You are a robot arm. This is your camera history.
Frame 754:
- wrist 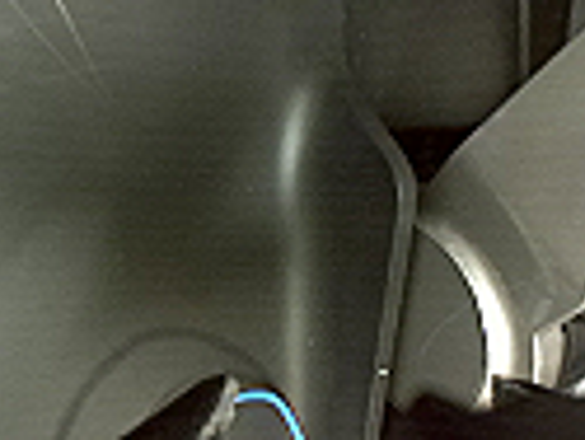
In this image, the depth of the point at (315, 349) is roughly 21.2 centimeters.
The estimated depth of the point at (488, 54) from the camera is 29.5 centimeters.
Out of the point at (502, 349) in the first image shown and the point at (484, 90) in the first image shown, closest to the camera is the point at (502, 349) in the first image shown.
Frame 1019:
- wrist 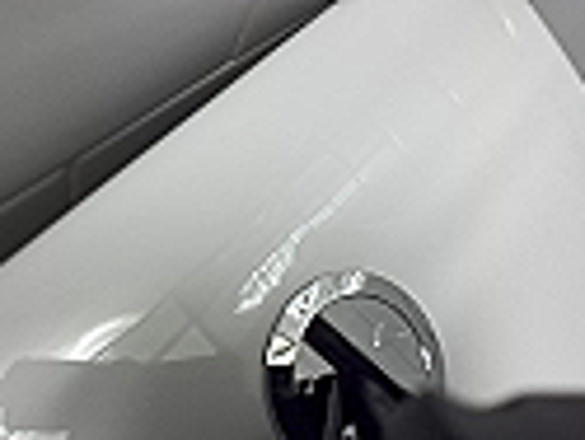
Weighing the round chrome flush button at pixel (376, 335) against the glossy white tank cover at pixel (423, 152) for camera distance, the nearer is the round chrome flush button.
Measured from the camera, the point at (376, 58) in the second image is 16.4 centimeters away.
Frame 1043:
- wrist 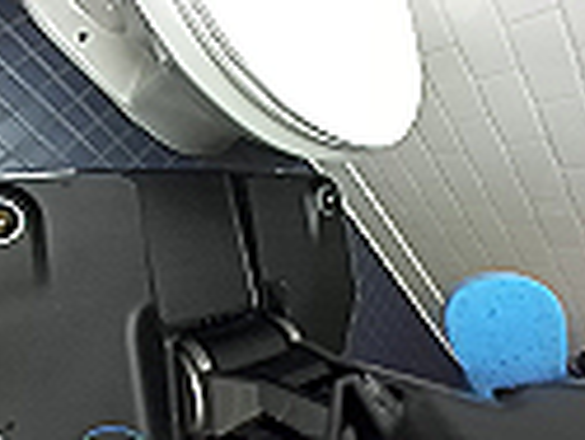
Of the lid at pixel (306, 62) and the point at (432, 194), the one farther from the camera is the point at (432, 194).
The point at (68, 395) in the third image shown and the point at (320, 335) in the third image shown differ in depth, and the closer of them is the point at (68, 395) in the third image shown.
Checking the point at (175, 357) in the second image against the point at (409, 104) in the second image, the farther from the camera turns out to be the point at (409, 104) in the second image.
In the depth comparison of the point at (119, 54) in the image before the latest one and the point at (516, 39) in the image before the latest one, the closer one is the point at (119, 54) in the image before the latest one.
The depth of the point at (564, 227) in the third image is 90.0 centimeters.
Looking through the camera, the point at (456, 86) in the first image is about 28.5 centimeters away.
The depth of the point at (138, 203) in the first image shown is 16.0 centimeters.
